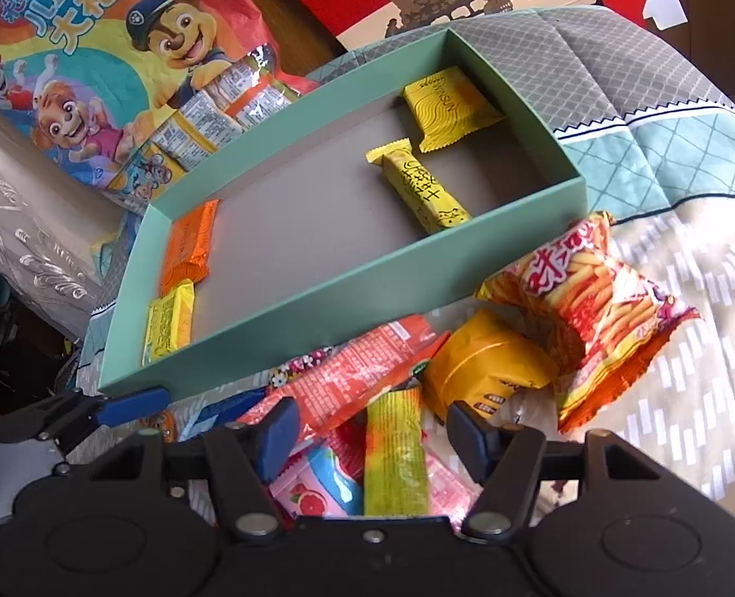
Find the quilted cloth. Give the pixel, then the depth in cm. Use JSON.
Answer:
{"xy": [676, 136], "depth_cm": 19.6}

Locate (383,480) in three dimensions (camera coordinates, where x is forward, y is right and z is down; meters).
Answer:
(0.157, 0.007, 0.078)

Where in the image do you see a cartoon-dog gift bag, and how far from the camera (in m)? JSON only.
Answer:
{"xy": [106, 66], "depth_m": 0.355}

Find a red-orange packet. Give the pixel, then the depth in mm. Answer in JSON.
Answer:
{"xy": [351, 375], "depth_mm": 195}

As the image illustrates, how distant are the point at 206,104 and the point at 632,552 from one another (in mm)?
504

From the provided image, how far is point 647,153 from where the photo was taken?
0.673 ft

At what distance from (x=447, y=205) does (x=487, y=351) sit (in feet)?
0.324

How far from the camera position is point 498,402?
0.572 feet

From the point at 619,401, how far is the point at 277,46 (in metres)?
0.489

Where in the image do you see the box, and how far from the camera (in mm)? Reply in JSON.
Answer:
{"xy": [304, 344], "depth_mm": 254}

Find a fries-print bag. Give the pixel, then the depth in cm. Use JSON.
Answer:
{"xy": [586, 307], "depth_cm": 13.8}

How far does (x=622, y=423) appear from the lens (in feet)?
0.494

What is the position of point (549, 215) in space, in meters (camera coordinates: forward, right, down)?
(0.182, 0.091, -0.042)

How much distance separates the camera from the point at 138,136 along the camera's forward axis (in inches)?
16.18

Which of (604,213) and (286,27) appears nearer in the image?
(604,213)

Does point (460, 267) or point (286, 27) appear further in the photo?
point (286, 27)

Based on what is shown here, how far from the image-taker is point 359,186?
319 millimetres

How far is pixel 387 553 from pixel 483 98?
309 millimetres

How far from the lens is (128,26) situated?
324mm

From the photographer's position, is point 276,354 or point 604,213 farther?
point 276,354

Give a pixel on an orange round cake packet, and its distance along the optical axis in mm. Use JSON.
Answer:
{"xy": [485, 371], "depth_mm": 171}

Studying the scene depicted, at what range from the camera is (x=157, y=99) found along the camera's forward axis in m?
0.392

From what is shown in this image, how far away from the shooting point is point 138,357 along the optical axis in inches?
13.04
